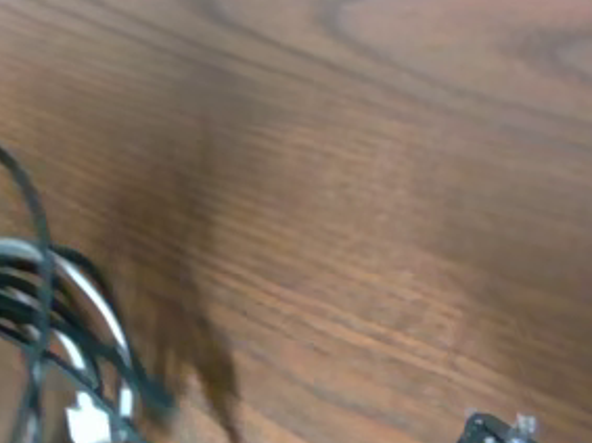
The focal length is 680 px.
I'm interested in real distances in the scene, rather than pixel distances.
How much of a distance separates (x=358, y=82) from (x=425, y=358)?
14.5 cm

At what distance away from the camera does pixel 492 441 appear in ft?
0.297

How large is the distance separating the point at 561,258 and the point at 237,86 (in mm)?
177

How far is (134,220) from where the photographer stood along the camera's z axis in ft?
1.107

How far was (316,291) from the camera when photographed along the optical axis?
1.005ft

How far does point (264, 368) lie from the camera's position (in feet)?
0.962

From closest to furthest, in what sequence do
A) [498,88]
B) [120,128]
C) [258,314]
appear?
[258,314] < [498,88] < [120,128]

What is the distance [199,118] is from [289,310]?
0.120 m

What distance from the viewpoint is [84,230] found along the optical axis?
0.339 m

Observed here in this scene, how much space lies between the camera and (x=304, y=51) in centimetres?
37.0

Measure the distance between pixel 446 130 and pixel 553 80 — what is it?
0.053m

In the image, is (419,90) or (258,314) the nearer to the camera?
(258,314)

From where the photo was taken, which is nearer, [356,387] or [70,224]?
[356,387]

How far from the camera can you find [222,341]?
301 mm

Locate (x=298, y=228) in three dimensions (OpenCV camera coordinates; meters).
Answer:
(0.000, 0.004, 0.322)

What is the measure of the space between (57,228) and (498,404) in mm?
222

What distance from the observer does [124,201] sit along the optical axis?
344 millimetres

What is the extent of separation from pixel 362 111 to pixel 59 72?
18.3 cm

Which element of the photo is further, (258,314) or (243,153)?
(243,153)

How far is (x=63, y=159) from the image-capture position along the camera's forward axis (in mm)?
363

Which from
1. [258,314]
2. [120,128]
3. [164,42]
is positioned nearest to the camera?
[258,314]

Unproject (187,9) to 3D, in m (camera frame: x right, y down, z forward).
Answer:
(-0.065, -0.125, 0.399)

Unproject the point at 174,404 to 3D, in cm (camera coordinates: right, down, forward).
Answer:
(-5.3, 8.0, 29.1)
